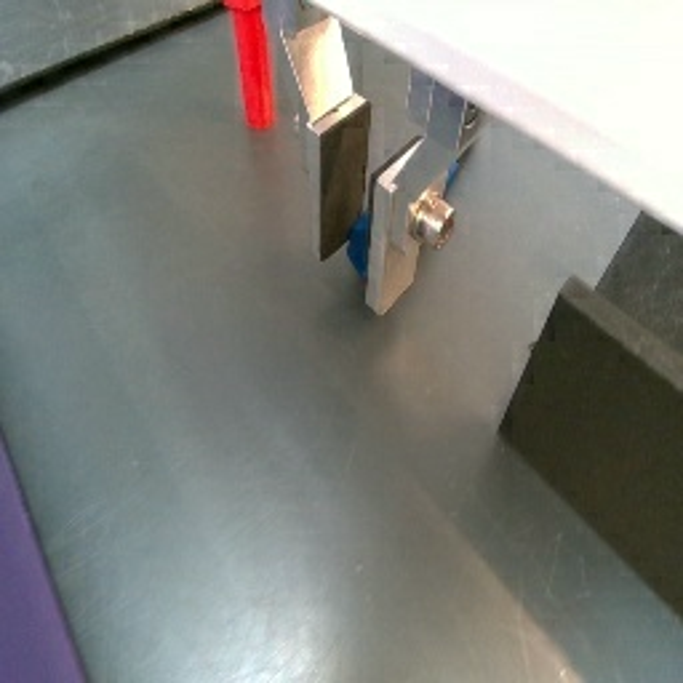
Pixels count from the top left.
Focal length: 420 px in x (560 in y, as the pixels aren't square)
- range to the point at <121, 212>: 18.7 centimeters.
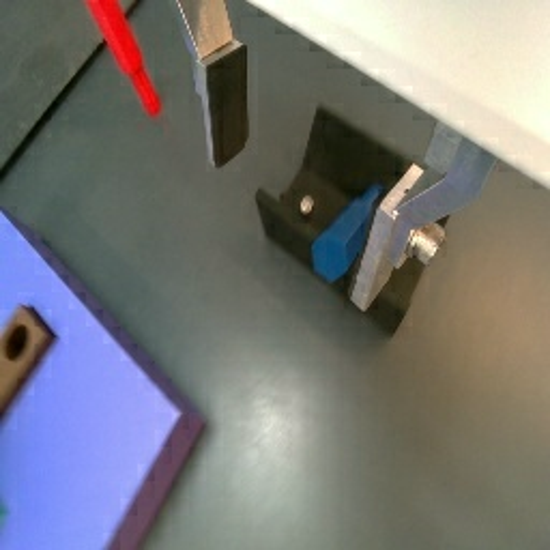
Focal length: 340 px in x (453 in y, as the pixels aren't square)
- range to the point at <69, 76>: 36.9 centimeters.
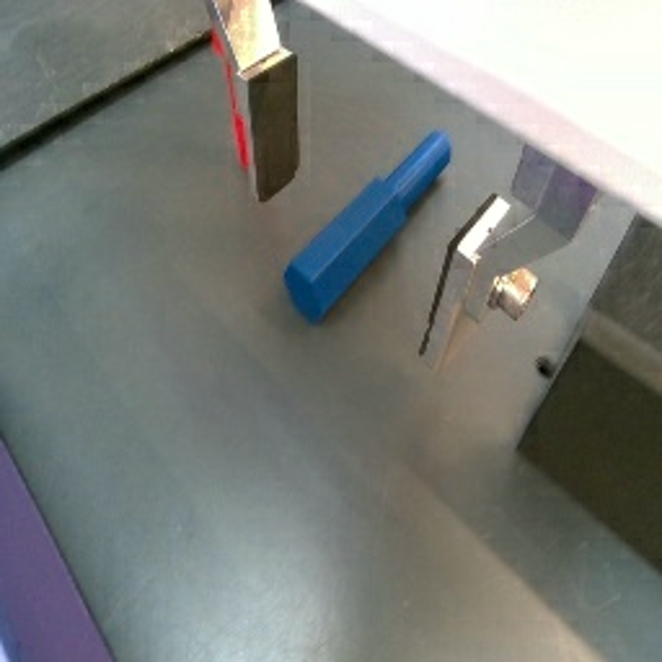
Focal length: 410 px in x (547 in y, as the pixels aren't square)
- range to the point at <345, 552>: 12.5 centimeters.
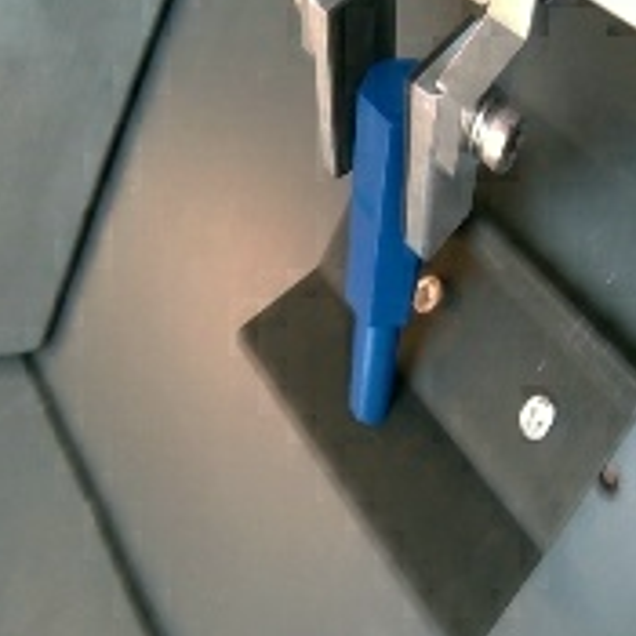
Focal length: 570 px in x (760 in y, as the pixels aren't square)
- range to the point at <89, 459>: 34.4 centimeters.
